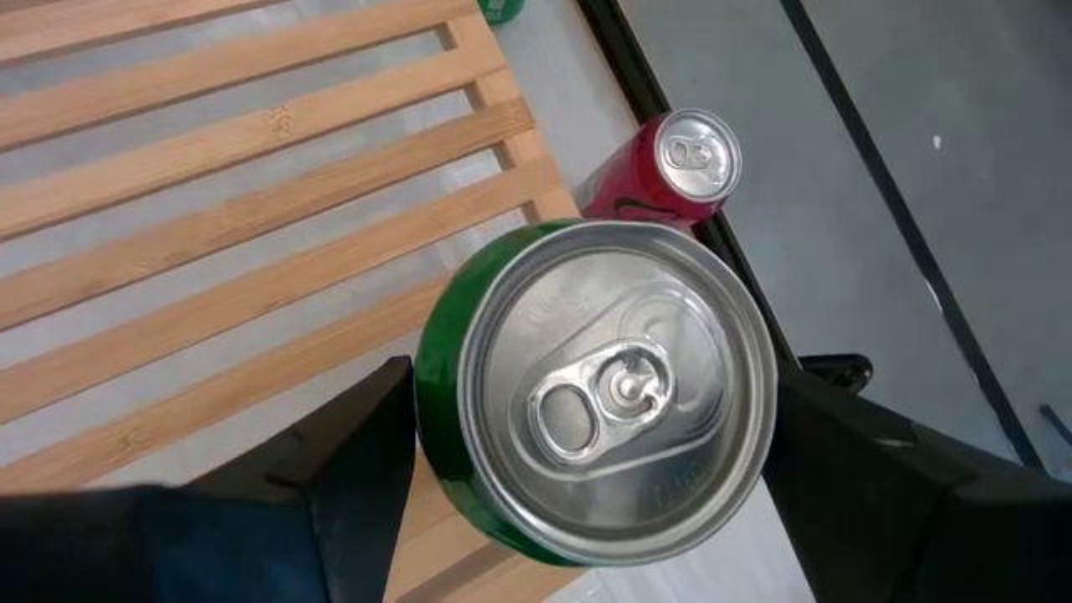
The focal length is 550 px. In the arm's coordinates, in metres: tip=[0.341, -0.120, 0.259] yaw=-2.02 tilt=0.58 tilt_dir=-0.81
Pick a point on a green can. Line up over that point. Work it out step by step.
Green can: at (605, 402)
Going straight down, the gripper lands at: (587, 394)
Gap right in the picture ≈ -0.004 m
Gap up in the picture ≈ -0.002 m
Picture right, in the arm's axes = (cos(yaw), sin(yaw)) = (cos(-2.02), sin(-2.02)) = (-0.434, -0.901)
Picture up, in the arm's axes = (-sin(yaw), cos(yaw)) = (0.901, -0.434)
Move = gap right · picture right + gap up · picture up = -0.004 · (-0.434, -0.901) + (-0.002) · (0.901, -0.434) = (0.000, 0.004) m
Goal = tip + move = (0.341, -0.120) + (0.000, 0.004) = (0.341, -0.116) m
Distance to move = √(0.000² + 0.004²) = 0.004 m
Lined up before the move (within 0.02 m)? 0.004 < 0.02, so yes
